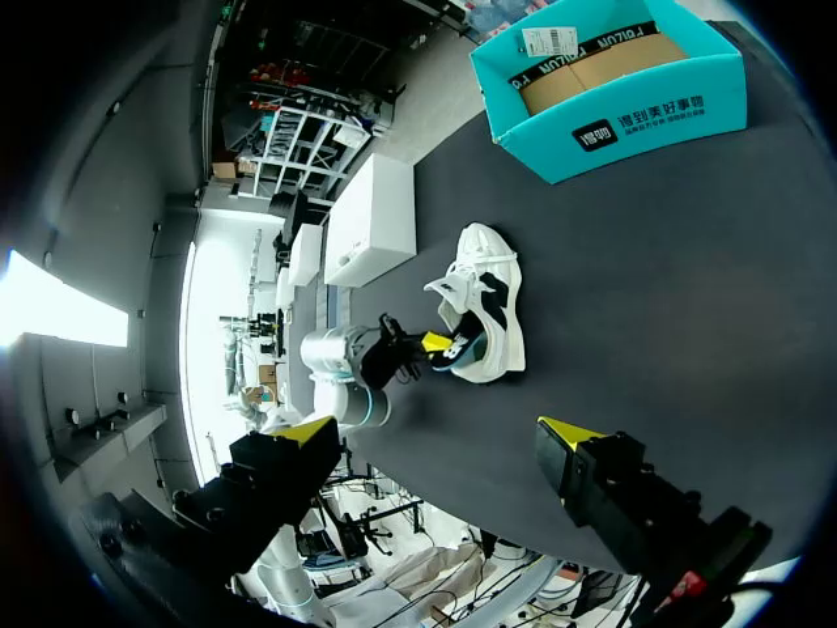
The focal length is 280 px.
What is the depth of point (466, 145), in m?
0.573
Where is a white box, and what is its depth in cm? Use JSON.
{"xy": [370, 238], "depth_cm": 62.2}
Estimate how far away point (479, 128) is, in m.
0.538
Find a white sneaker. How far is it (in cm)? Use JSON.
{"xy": [480, 284], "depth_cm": 43.5}
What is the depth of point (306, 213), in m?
3.362
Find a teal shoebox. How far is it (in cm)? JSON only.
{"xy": [542, 143], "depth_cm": 30.2}
